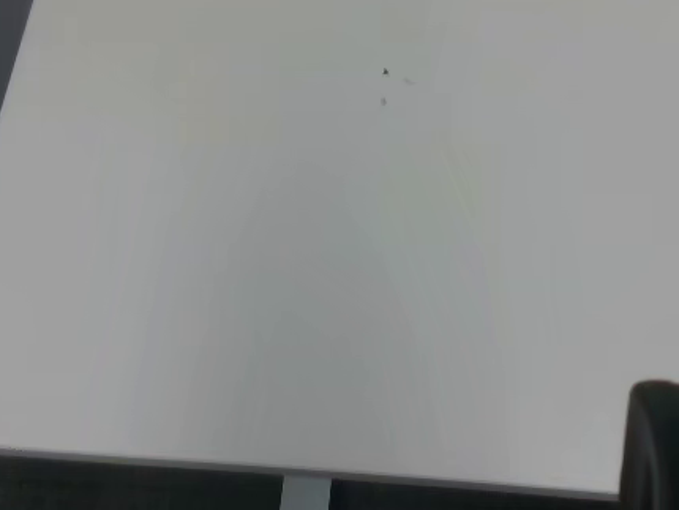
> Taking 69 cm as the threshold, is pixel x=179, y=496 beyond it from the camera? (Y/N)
Y
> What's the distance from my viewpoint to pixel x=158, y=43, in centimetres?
approx. 58.4 cm
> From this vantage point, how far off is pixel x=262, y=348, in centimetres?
approx. 49.8 cm
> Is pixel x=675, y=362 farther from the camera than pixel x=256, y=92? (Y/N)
N
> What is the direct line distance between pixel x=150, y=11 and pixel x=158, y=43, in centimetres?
approx. 2.5 cm
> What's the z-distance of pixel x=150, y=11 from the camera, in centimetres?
approx. 59.5 cm
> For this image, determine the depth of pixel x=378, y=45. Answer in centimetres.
approx. 57.4 cm
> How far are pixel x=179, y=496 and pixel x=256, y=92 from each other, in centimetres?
approx. 82.8 cm
